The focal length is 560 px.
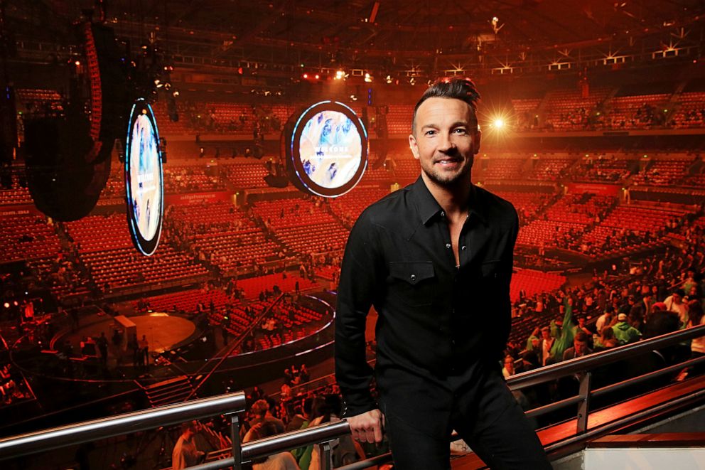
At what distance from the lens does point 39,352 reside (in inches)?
391

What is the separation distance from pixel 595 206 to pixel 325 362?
12.6m

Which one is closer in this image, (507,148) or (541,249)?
(541,249)

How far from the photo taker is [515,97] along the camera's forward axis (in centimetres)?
2431

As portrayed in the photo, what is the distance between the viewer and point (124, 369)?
31.6 ft

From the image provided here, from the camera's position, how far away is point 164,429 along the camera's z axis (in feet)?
20.5

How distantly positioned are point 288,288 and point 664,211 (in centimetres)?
1168

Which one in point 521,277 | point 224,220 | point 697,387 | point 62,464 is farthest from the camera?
point 224,220

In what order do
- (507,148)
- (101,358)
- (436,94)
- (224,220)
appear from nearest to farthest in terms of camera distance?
(436,94) < (101,358) < (224,220) < (507,148)

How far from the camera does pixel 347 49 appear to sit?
18625 mm

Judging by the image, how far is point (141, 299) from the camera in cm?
1361

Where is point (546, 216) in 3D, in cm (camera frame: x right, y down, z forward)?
(683, -65, 1970)

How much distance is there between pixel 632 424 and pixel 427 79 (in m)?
19.8

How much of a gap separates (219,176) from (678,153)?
1583 cm

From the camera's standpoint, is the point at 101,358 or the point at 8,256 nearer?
the point at 101,358

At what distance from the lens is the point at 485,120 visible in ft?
66.6

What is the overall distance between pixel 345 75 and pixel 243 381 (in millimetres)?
11977

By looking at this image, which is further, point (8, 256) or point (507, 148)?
point (507, 148)

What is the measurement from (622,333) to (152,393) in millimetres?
6931

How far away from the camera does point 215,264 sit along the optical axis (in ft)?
53.1

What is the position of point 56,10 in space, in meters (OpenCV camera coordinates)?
(-6.88, -5.22, 13.04)

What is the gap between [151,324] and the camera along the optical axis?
12211 millimetres

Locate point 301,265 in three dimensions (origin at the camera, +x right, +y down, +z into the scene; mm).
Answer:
(-1488, 895, 16422)
